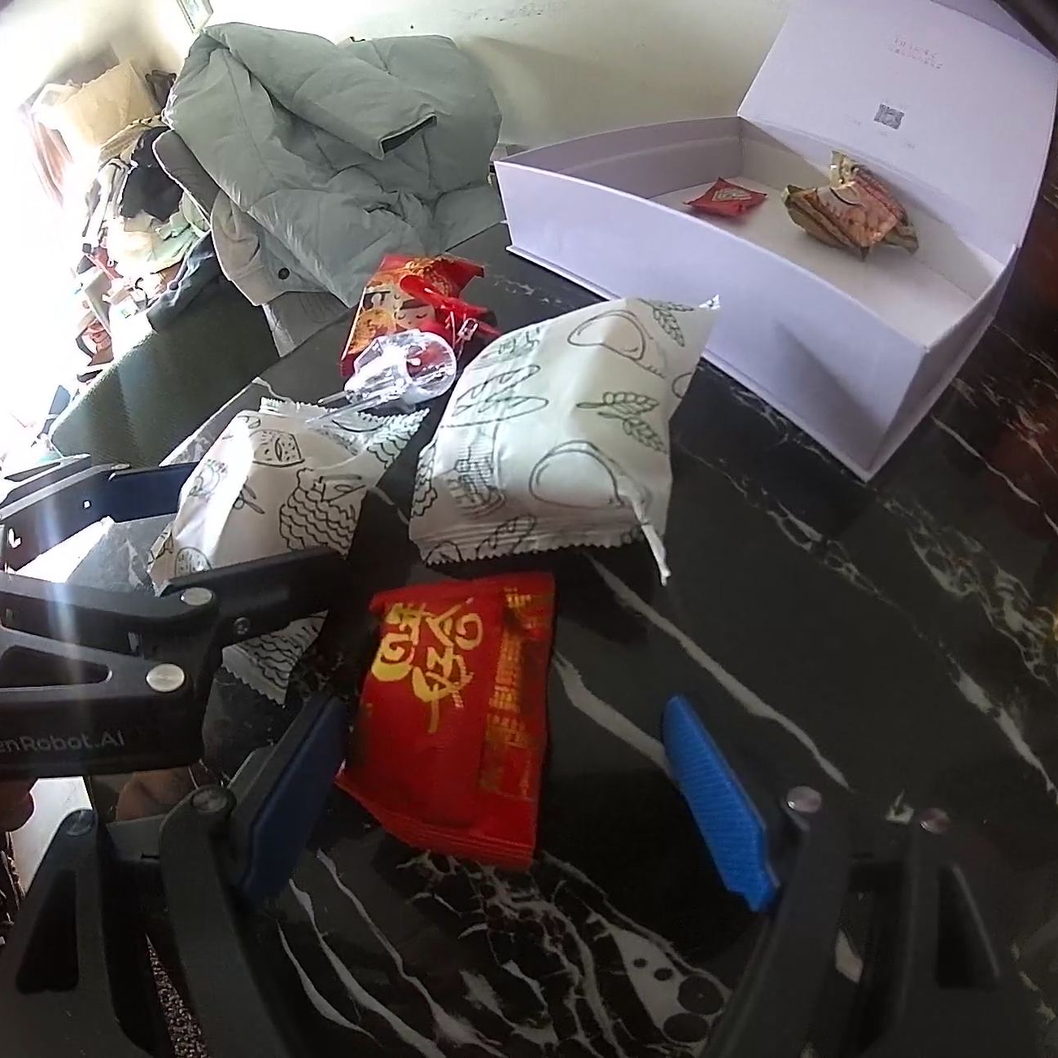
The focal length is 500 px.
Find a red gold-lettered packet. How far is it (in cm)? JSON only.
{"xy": [448, 740], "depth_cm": 10.8}
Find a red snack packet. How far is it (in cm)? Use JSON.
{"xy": [728, 200], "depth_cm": 23.0}
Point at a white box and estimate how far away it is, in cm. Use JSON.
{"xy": [845, 343], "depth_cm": 11.5}
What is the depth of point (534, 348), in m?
0.13
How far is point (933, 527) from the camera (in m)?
0.13
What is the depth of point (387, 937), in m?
0.10
